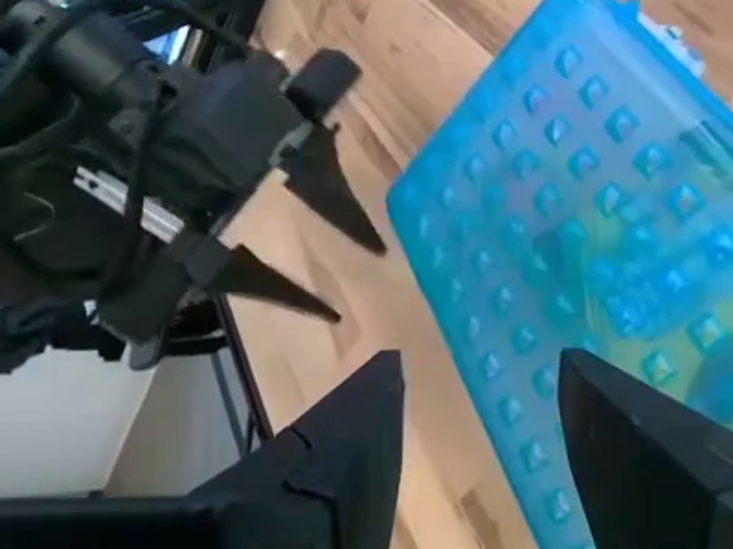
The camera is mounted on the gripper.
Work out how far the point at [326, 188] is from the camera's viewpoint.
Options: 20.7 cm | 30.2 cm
30.2 cm
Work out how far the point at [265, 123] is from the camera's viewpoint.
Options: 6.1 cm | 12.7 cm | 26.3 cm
26.3 cm
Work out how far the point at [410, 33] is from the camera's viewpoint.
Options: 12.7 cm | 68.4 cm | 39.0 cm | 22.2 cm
39.0 cm
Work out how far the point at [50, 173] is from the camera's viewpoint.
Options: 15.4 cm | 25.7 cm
25.7 cm
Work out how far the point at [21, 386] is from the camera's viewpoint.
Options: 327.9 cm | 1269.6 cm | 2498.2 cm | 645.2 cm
327.9 cm
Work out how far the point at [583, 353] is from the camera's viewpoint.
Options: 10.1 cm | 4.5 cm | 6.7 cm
10.1 cm
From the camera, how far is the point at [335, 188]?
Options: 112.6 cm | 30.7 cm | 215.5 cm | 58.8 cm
30.7 cm
